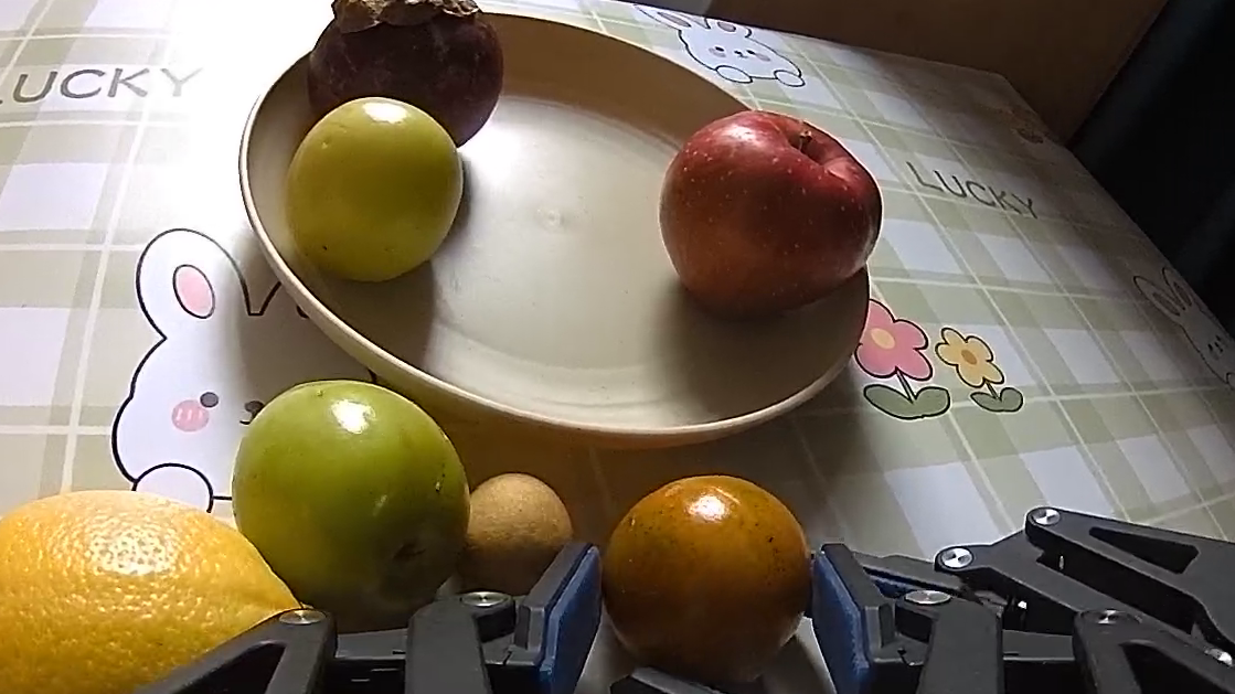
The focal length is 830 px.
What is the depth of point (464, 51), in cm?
21.9
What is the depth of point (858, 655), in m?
0.109
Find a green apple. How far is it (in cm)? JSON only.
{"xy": [344, 495], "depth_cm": 12.9}
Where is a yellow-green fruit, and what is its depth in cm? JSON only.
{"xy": [374, 187], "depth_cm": 18.4}
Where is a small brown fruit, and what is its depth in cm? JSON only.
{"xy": [515, 534], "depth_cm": 15.8}
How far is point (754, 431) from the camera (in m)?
0.235
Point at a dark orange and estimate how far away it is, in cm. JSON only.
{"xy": [709, 578], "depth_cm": 14.6}
